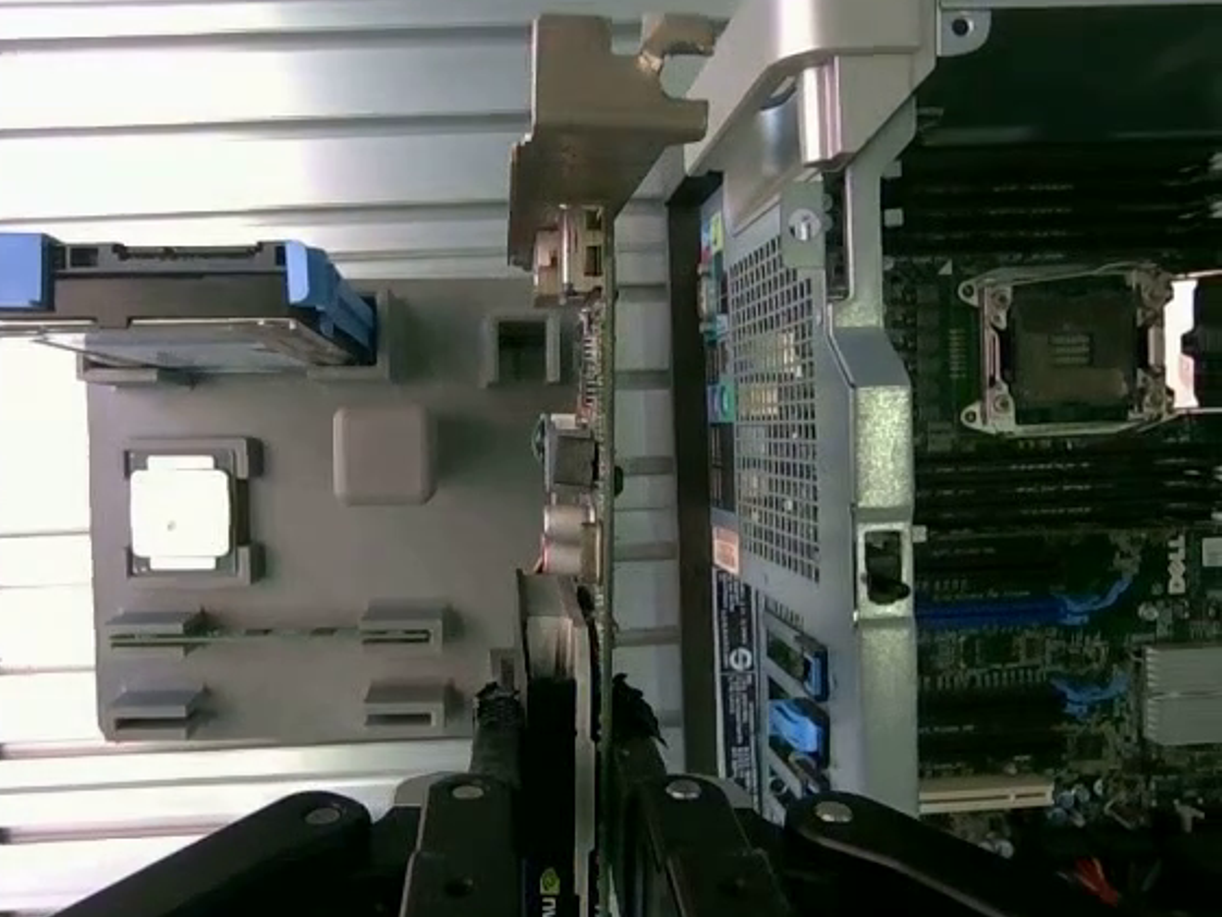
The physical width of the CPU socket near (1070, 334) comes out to 8.2 cm.
